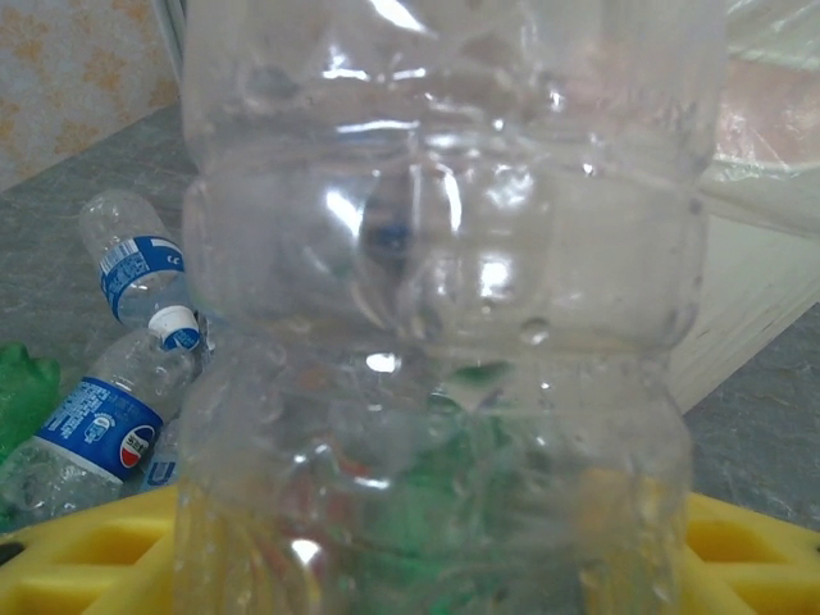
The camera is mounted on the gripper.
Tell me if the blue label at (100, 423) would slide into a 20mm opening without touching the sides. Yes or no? No
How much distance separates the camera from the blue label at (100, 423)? 289mm
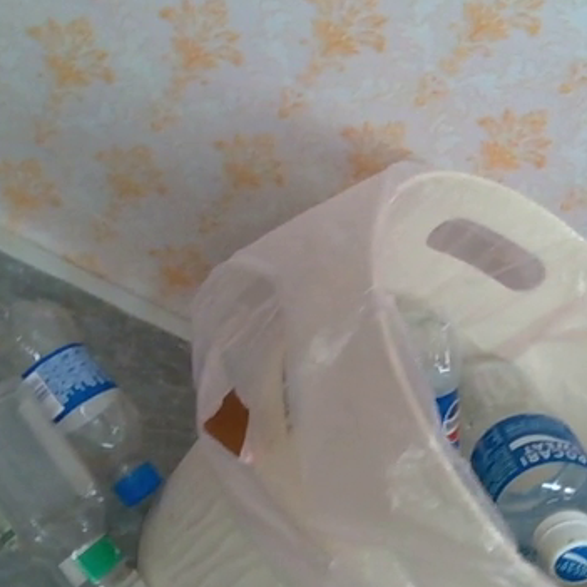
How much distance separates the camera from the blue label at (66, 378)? 436mm
